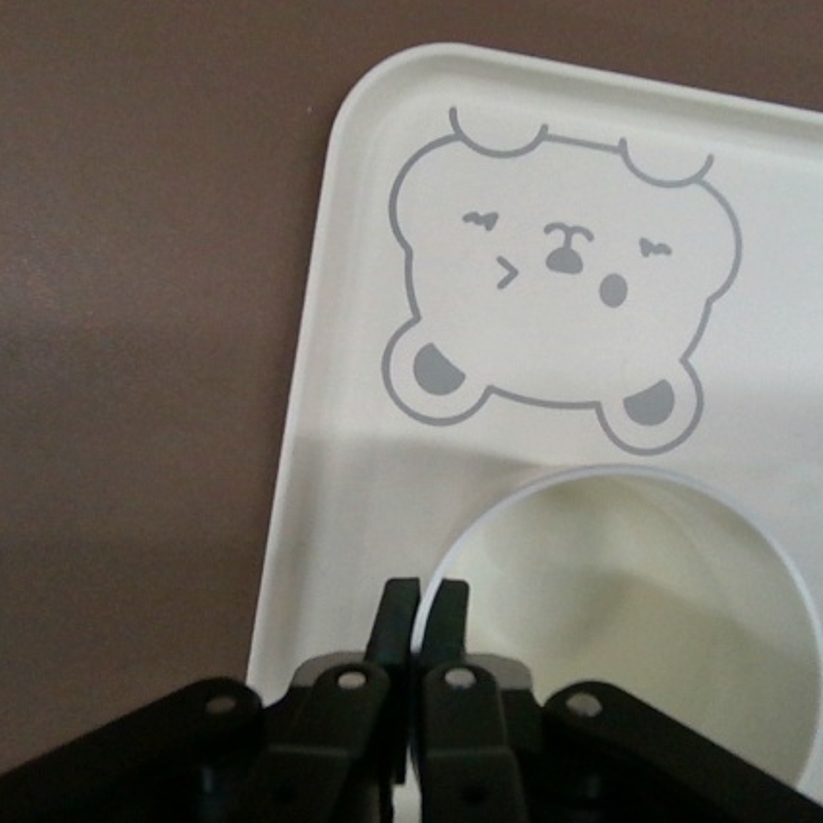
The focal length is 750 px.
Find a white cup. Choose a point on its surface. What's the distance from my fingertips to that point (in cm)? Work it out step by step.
Where the fingertips would meet: at (423, 650), depth ≈ 16.4 cm
White cup: at (640, 620), depth ≈ 20.7 cm
Ahead = object depth - fingertip depth = 20.7 - 16.4 = 4.3 cm
Right of the fingertips ≈ 5.7 cm
Down from the fingertips ≈ 0.8 cm
Total distance = sqrt(ahead^2 + right^2 + down^2) = sqrt(4.3^2 + 5.7^2 + 0.8^2) = 7.2 cm
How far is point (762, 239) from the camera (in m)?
0.223
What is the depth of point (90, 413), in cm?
21.1
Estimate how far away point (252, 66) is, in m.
0.214
